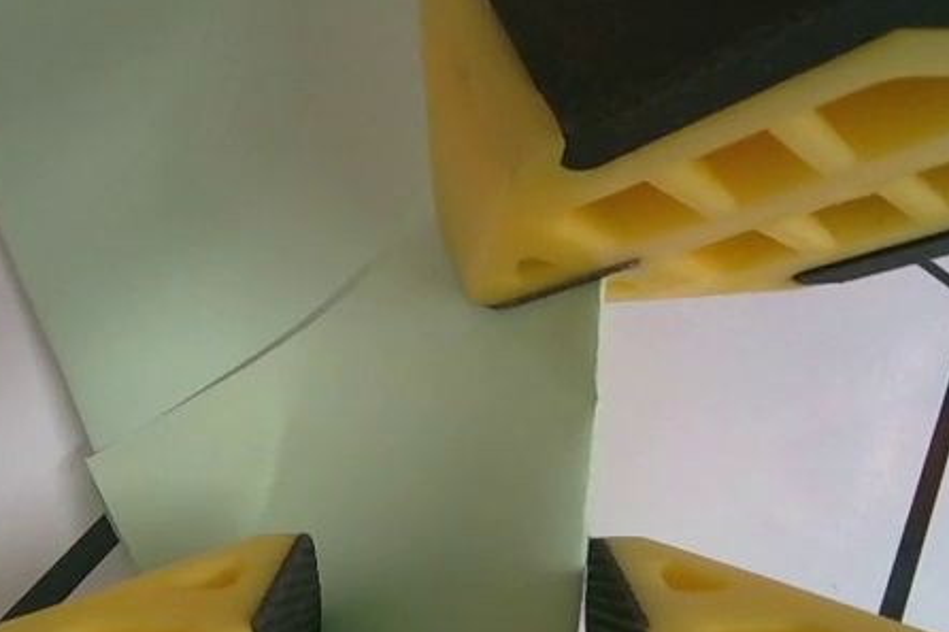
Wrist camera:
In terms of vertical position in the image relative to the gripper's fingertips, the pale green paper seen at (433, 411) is further up.
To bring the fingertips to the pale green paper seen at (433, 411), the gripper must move 0cm left, 1cm up and 2cm forward.
